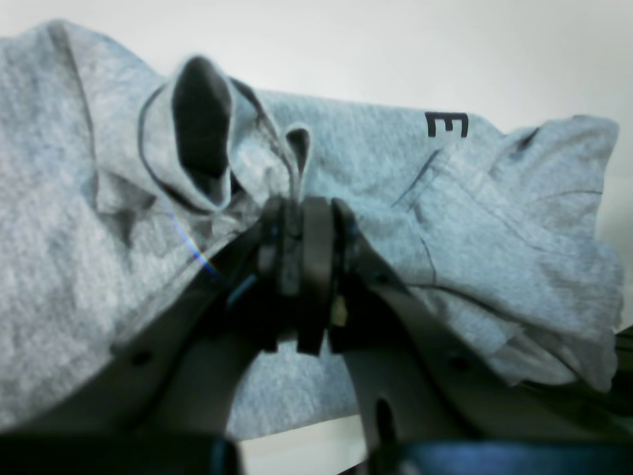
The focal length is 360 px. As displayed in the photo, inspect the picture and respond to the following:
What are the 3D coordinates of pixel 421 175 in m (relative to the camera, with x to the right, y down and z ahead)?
(0.066, -0.039, 0.228)

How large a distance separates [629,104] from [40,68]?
0.504 m

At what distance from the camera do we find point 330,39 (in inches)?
8.76

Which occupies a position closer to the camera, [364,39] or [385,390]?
[385,390]

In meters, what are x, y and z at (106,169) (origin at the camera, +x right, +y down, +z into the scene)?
(-0.081, -0.026, 0.137)

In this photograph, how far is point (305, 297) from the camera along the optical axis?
93mm

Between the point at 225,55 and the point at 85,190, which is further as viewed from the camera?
the point at 225,55

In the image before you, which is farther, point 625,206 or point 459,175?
point 625,206

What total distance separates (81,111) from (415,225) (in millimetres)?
175

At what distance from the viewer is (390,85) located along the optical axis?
0.241 meters

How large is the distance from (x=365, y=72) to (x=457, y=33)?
0.097 meters

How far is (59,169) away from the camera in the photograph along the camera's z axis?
0.443 ft

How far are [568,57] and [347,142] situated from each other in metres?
0.275

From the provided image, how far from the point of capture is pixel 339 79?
8.80 inches

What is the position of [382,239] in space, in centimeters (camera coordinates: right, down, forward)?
(3.5, 0.1, 19.4)

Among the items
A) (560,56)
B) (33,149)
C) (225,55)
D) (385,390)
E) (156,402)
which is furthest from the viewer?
(560,56)

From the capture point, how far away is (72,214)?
13.4 cm

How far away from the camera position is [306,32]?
0.216 meters

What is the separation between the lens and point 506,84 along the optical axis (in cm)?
29.3

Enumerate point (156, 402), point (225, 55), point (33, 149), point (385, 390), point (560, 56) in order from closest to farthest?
point (156, 402)
point (385, 390)
point (33, 149)
point (225, 55)
point (560, 56)

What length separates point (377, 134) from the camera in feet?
0.706

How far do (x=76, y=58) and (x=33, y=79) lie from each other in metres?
0.018
